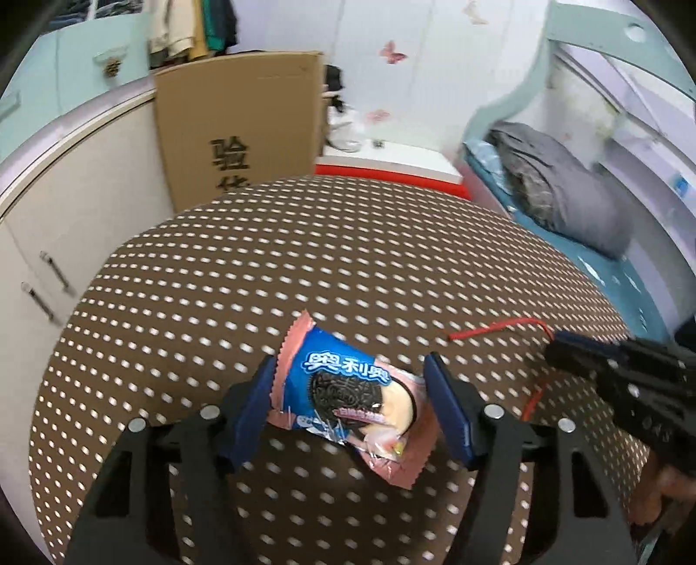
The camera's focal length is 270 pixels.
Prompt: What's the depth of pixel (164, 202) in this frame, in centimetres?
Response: 64.7 cm

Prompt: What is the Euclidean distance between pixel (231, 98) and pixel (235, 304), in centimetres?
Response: 61.4 cm

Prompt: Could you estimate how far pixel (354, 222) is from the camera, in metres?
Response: 0.208 m

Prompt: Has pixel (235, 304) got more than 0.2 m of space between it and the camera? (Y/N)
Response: N

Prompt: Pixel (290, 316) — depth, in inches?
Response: 5.7 in

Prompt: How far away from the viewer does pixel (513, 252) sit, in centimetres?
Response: 22.4 cm

